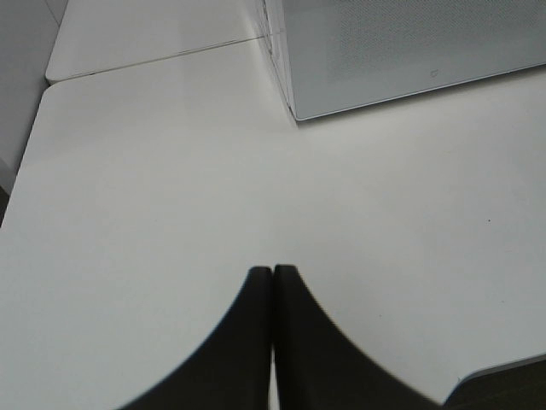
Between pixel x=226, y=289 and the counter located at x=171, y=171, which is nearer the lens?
Pixel x=226, y=289
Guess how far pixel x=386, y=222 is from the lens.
436 millimeters
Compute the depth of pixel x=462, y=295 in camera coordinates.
373 millimeters
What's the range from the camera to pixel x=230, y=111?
602 millimeters
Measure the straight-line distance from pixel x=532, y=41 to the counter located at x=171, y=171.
470 millimeters
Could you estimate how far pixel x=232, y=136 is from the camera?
565 millimeters
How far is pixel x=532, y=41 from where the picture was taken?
511 millimeters
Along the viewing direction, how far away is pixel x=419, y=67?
514 millimeters
